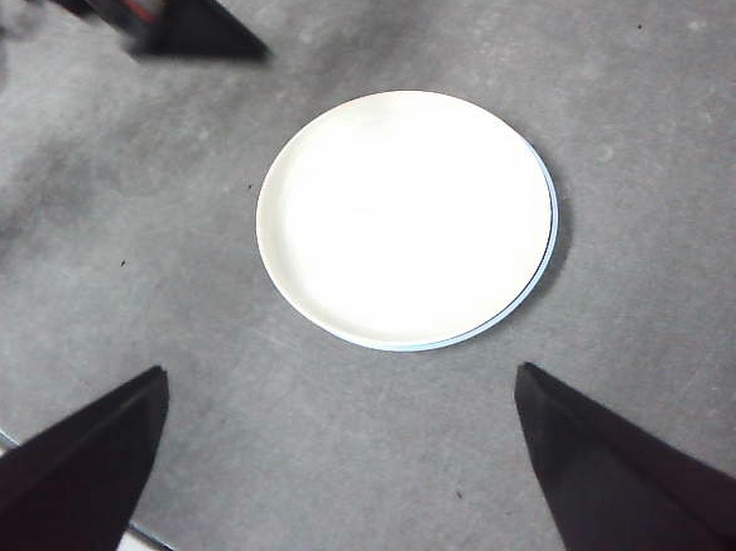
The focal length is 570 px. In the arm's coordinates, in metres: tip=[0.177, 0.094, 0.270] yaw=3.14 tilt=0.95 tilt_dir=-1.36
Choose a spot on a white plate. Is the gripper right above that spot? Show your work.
White plate: pixel (404, 218)
Spot straight below the gripper: (462, 517)
Error right in the image ≈ -0.019 m
Error up in the image ≈ 0.200 m
Image right, in the arm's axes = (cos(yaw), sin(yaw)) = (cos(3.14), sin(3.14)) = (-1.000, 0.002)
Image up, in the arm's axes = (-sin(yaw), cos(yaw)) = (-0.002, -1.000)
Move = error right × image right + error up × image up = -0.019 × (-1.000, 0.002) + 0.200 × (-0.002, -1.000) = (0.019, -0.200) m
New position = tip + move = (0.177, 0.094) + (0.019, -0.200) = (0.196, -0.106) m
Length of the move = √(0.019² + (-0.200)²) = 0.201 m
Lined up (within 0.02 m)? 0.201 ≥ 0.02, so no
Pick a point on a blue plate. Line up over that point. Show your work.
Blue plate: pixel (546, 241)
Spot straight below the gripper: (462, 517)
Error right in the image ≈ 0.073 m
Error up in the image ≈ 0.158 m
Image right, in the arm's axes = (cos(yaw), sin(yaw)) = (cos(3.14), sin(3.14)) = (-1.000, 0.002)
Image up, in the arm's axes = (-sin(yaw), cos(yaw)) = (-0.002, -1.000)
Move = error right × image right + error up × image up = 0.073 × (-1.000, 0.002) + 0.158 × (-0.002, -1.000) = (-0.073, -0.158) m
New position = tip + move = (0.177, 0.094) + (-0.073, -0.158) = (0.104, -0.064) m
Length of the move = √((-0.073)² + (-0.158)²) = 0.174 m
Lined up before moving (within 0.02 m)? 0.174 ≥ 0.02, so no
